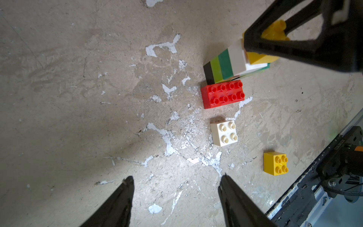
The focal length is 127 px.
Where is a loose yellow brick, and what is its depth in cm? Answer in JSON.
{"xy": [274, 163], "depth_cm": 21.6}
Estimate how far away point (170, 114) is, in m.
0.183
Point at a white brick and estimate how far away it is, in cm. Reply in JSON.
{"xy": [224, 133], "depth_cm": 18.7}
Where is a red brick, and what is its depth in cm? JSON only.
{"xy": [223, 94], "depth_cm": 19.1}
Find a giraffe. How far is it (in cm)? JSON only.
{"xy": [228, 64], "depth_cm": 15.7}
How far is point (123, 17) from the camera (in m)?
0.171
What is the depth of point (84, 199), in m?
0.145
